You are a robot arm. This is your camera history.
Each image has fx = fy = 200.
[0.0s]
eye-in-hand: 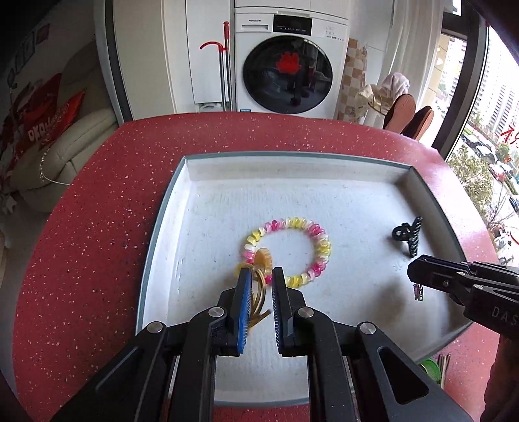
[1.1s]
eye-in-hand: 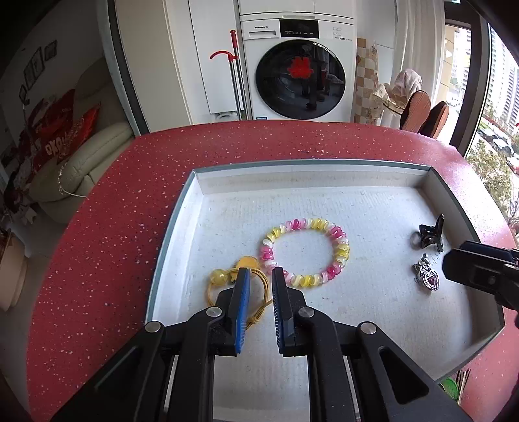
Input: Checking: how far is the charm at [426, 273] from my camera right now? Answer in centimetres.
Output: 12.6 centimetres from the camera.
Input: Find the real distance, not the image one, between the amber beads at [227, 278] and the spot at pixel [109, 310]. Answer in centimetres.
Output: Close to 12.9 centimetres.
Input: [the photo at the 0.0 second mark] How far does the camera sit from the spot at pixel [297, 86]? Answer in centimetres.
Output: 91.5 centimetres or so.
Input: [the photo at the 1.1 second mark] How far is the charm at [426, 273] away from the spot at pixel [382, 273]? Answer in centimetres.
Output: approx 4.6 centimetres
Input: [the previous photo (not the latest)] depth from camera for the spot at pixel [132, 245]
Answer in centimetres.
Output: Roughly 16.8 centimetres.
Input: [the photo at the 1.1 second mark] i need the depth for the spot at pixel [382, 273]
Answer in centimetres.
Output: That's 13.9 centimetres.
